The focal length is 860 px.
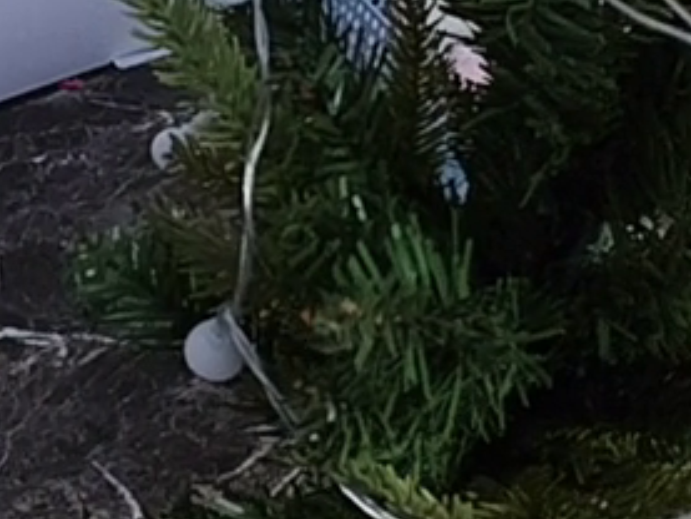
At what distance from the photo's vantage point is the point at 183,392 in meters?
0.463

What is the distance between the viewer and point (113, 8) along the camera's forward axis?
2.292ft

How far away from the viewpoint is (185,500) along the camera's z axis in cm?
41.3

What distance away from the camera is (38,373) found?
0.448m

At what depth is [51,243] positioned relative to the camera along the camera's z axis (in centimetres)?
52.3

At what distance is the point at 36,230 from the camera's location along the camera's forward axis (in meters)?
0.527

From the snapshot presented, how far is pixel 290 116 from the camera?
0.185 m

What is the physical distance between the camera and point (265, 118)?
18.2 centimetres

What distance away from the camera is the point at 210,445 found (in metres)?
0.443
